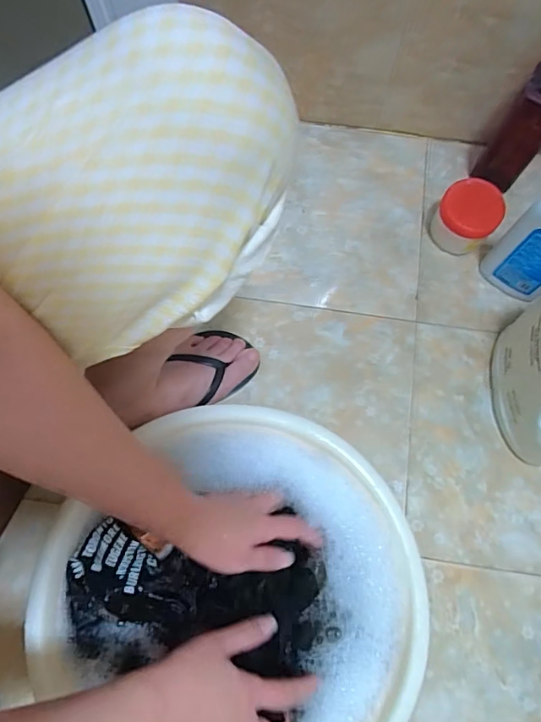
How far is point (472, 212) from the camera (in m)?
0.612
